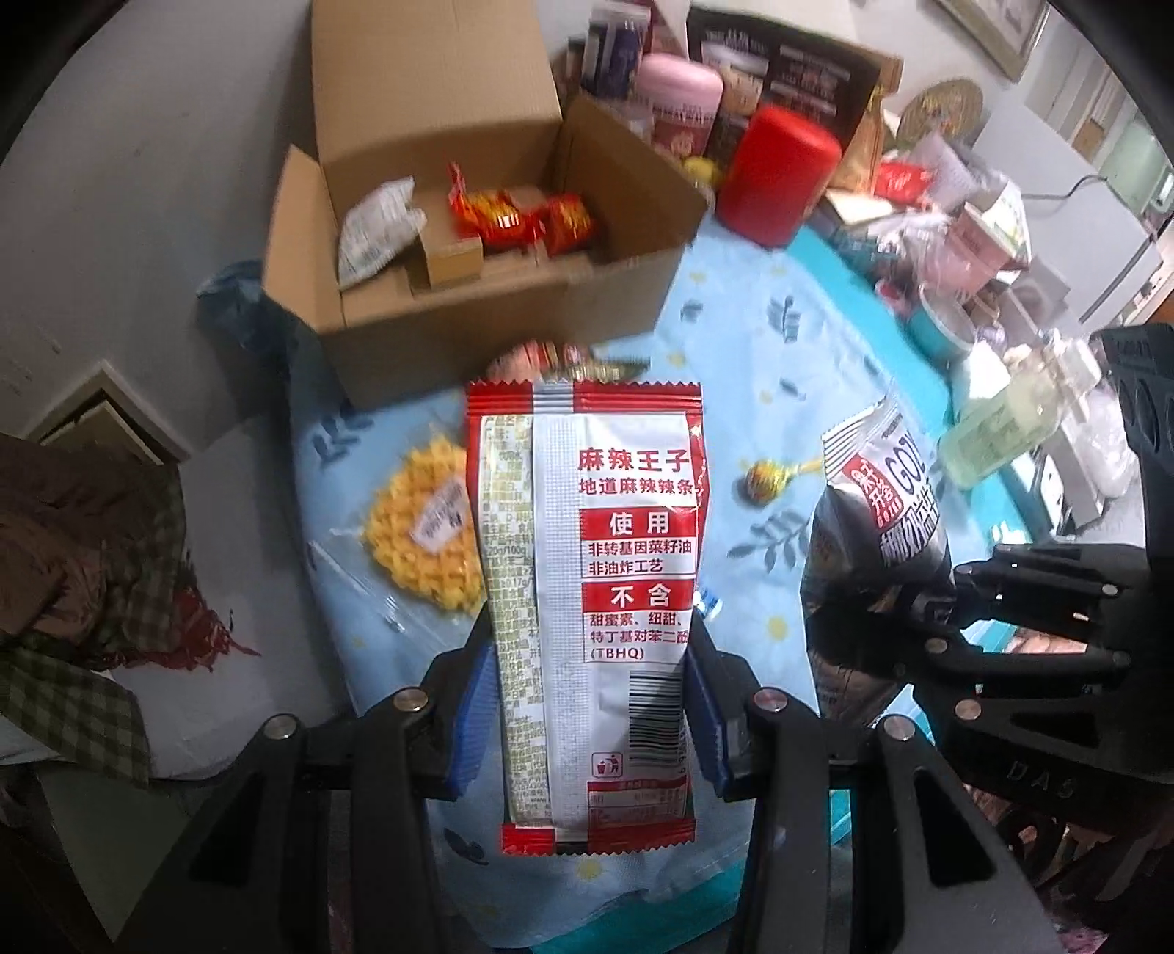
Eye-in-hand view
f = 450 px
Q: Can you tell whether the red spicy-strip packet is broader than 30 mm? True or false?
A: true
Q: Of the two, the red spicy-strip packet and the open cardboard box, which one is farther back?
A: the open cardboard box
